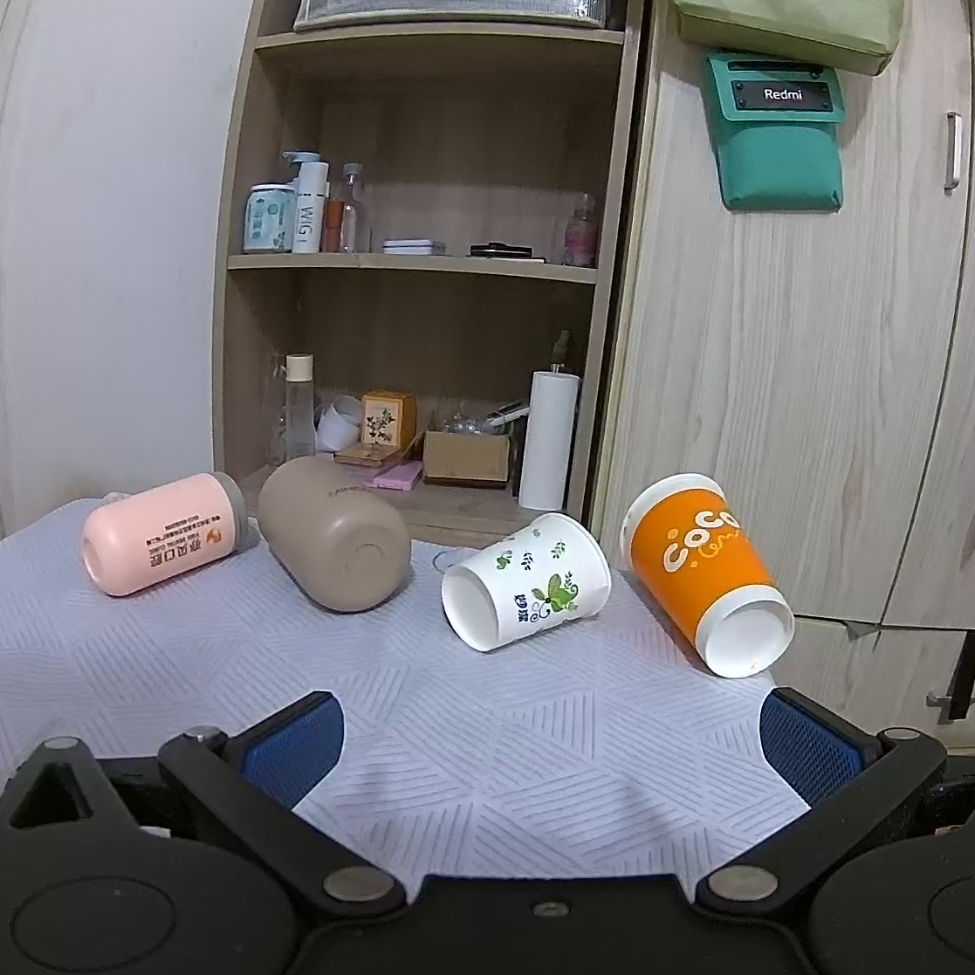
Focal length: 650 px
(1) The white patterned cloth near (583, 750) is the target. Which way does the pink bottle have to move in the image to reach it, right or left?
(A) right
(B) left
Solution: A
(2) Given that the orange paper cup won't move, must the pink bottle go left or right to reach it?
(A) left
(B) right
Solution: B
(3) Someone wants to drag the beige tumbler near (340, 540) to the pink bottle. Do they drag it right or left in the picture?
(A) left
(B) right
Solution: A
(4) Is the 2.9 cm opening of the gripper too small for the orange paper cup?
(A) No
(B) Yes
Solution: B
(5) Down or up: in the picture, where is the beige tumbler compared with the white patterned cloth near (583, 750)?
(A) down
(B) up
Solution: B
